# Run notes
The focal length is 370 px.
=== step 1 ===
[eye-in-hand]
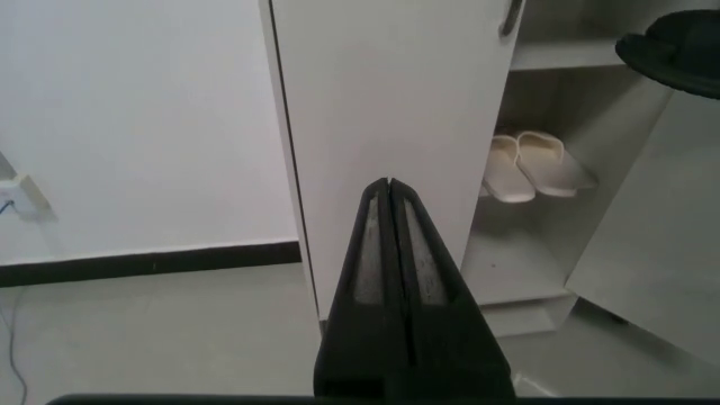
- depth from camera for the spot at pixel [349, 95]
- Its depth is about 39.1 cm.
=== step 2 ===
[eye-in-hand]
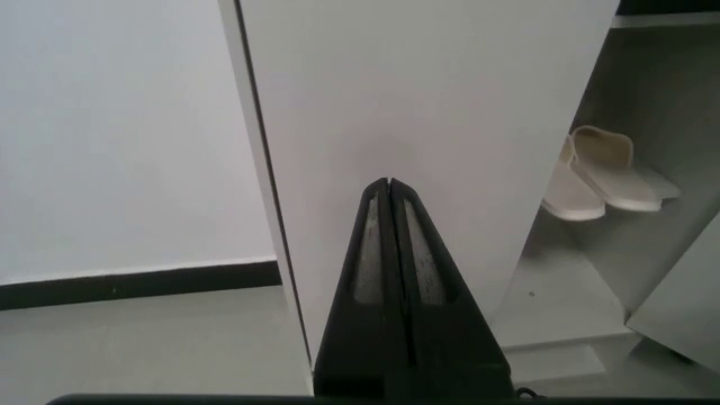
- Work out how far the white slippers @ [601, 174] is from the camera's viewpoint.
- The camera is 45.4 cm from the white slippers @ [601, 174].
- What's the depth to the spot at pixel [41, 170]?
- Its depth is about 56.4 cm.
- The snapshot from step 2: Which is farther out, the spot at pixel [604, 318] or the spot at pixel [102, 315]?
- My answer is the spot at pixel [102, 315].
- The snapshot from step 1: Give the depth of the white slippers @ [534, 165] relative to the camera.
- Maybe 62.1 cm.
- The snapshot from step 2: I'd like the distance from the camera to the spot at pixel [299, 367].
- Its depth is about 64.7 cm.
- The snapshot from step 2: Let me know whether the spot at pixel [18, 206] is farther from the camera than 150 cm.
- No
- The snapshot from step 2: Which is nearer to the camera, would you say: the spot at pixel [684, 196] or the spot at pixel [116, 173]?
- Should be the spot at pixel [684, 196].
